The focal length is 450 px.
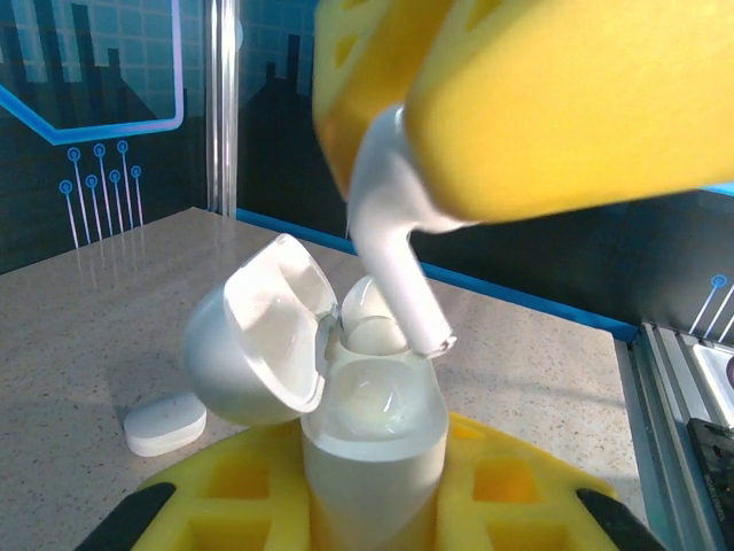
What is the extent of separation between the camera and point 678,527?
13.89 inches

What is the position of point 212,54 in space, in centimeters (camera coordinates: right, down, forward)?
(-24.7, -35.2, 70.8)

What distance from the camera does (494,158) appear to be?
0.143 feet

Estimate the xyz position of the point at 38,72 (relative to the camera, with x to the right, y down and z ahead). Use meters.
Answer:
(-0.374, -0.230, 0.503)

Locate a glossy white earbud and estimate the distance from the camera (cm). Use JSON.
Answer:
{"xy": [390, 246], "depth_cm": 5.5}

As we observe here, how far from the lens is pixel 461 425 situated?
3.03 inches

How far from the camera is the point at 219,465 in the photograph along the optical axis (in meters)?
0.066

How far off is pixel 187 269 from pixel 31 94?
260 millimetres

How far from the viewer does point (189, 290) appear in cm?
54.8

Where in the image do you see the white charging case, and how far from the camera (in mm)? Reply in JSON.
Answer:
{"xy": [373, 441], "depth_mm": 58}

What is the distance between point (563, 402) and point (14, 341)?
547 mm

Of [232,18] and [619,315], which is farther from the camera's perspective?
[232,18]

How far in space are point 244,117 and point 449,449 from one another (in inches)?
31.22

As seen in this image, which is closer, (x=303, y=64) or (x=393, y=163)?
(x=393, y=163)

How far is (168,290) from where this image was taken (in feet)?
1.776

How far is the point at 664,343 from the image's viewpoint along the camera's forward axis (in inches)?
23.19

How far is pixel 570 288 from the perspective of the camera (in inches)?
25.99

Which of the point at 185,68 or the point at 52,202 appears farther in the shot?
the point at 185,68

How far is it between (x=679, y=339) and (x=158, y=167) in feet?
2.633
